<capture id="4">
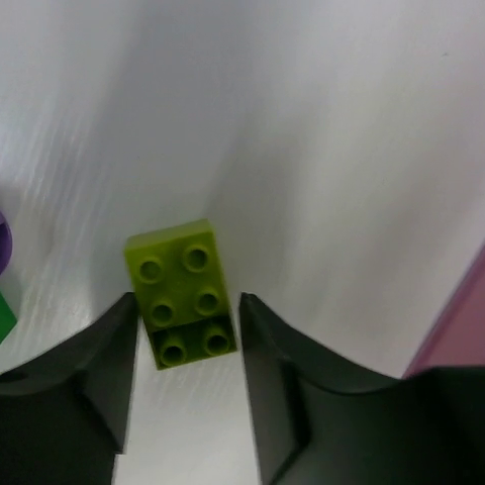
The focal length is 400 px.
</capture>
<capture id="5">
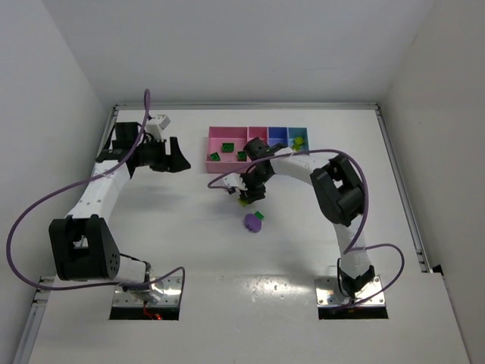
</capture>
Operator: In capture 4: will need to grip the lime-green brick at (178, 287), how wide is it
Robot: The width of the lime-green brick at (178, 287) is 3.0 cm.
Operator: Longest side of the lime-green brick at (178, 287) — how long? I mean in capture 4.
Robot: The true length of the lime-green brick at (178, 287), not its pixel size, is 4.7 cm.
